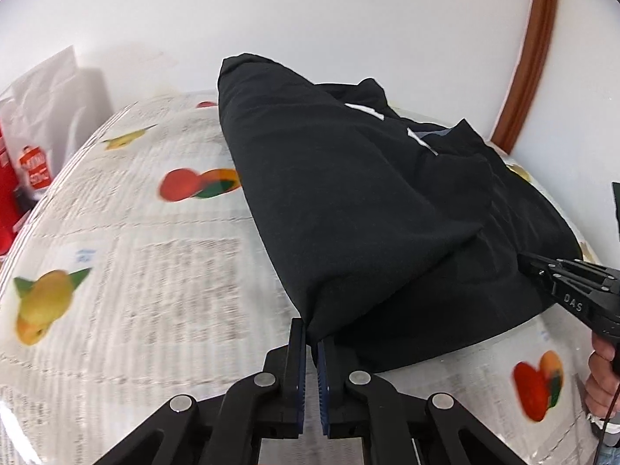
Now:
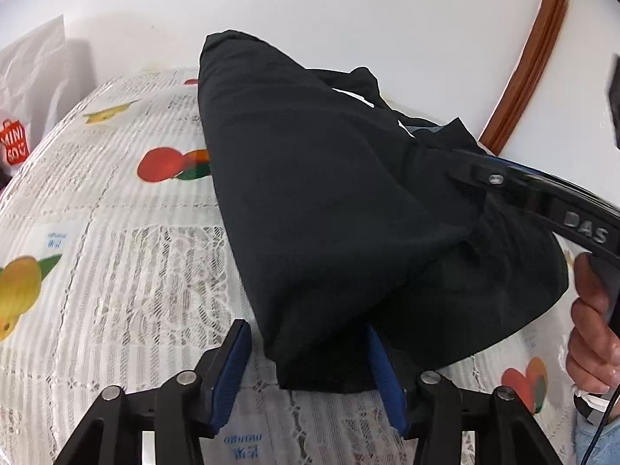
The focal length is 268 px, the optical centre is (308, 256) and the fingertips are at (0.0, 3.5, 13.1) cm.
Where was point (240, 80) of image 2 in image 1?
[261, 101]
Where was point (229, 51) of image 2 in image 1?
[246, 73]
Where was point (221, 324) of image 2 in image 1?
[239, 322]
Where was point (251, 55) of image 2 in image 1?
[267, 76]
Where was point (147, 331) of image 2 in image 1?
[172, 331]
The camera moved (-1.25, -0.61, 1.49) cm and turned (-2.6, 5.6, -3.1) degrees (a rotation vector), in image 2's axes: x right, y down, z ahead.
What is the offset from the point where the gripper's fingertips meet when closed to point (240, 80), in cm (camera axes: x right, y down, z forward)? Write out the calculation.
Same point in image 1: (261, 101)
Lens distortion: too large to triangulate
Depth ≈ 16.2 cm
Right of the camera ≈ -5.0 cm
Down from the camera ≈ -13.0 cm
From the fingertips = (right, down, depth) - fingertips = (-5.0, -13.0, 16.2) - (0.0, 3.5, 13.1) = (-5.0, -16.5, 3.1) cm
Between the fingers? no
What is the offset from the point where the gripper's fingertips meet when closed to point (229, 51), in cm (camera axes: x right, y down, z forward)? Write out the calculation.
Same point in image 1: (246, 73)
Lens distortion: too large to triangulate
Depth ≈ 19.1 cm
Right of the camera ≈ -7.5 cm
Down from the camera ≈ -19.5 cm
From the fingertips = (right, down, depth) - fingertips = (-7.5, -19.5, 19.1) - (0.0, 3.5, 13.1) = (-7.5, -23.0, 6.0) cm
Between the fingers? no
